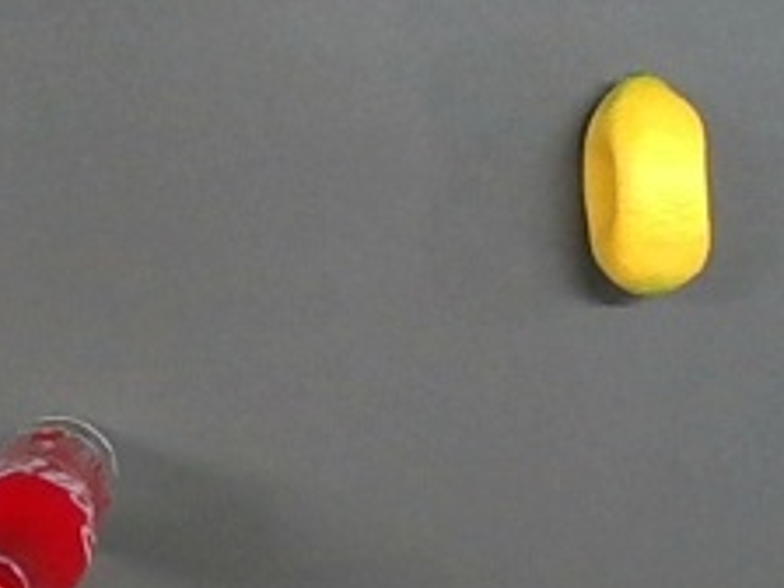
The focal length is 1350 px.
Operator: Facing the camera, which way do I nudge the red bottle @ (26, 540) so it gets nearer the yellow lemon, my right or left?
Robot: left
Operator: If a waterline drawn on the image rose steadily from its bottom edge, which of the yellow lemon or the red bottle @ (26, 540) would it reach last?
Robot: the yellow lemon
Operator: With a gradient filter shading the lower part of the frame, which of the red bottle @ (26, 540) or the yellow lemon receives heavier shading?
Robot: the red bottle
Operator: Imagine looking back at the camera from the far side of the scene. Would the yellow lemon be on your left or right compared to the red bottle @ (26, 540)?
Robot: left
